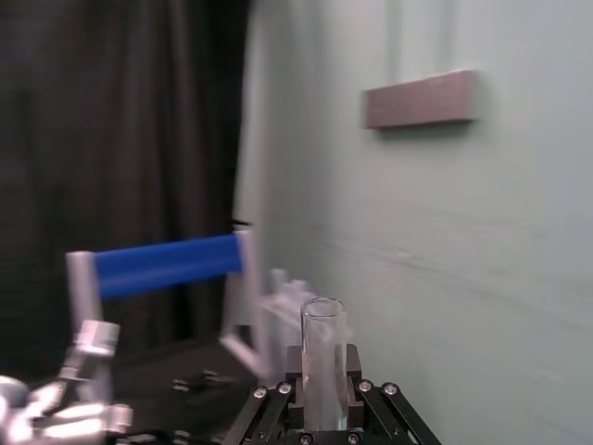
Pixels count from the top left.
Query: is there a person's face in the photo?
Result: no, there's no face in view.
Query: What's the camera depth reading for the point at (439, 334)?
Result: 745 mm, roughly.
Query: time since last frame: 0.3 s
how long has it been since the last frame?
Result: it's been 0.3 s since the last frame.
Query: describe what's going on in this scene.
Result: a black gripper at the bottom of the view is holding a clear glass tube upright. behind it there's a blurry pale wall, a dark curtain and a light frame with a blue bar across the top. some shiny metal parts sit in the lower left.
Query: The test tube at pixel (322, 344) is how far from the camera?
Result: Somewhere near 143 mm.
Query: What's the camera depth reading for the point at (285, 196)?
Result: Close to 1074 mm.
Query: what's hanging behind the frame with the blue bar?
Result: a dark curtain is hanging behind the frame.
